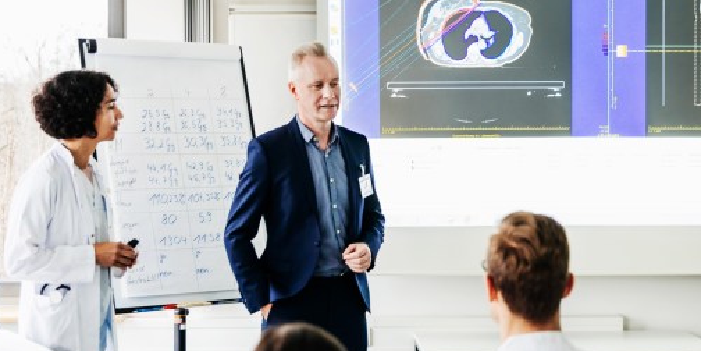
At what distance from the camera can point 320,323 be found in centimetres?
279

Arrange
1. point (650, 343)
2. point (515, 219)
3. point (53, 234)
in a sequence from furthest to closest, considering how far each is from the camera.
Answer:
1. point (650, 343)
2. point (53, 234)
3. point (515, 219)

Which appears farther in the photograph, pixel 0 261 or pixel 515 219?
pixel 0 261

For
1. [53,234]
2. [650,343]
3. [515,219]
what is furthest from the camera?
[650,343]

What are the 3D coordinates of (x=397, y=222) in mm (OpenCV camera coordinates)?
(199, 199, 4131)

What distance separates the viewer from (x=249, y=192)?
2.83 metres

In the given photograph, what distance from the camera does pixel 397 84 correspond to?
413 cm

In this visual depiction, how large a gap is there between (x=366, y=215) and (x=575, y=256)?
4.93 feet

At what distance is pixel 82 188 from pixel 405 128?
1522 millimetres

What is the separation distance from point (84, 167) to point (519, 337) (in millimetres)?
1995

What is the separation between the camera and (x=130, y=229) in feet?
11.3

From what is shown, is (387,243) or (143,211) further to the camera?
(387,243)

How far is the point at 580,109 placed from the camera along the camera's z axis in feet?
13.6

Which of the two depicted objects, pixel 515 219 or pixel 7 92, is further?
pixel 7 92

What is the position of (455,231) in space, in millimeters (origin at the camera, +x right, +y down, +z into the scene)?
(449, 241, 4130)

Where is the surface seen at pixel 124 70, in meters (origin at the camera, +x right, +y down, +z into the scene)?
(-0.83, -0.39, 3.54)

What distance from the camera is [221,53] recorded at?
376cm

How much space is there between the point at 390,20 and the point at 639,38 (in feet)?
3.55

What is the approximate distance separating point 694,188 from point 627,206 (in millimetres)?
305

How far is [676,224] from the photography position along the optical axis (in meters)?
4.17

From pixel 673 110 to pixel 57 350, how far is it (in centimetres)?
272

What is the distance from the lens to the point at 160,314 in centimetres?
419

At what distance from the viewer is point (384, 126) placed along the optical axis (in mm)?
4133
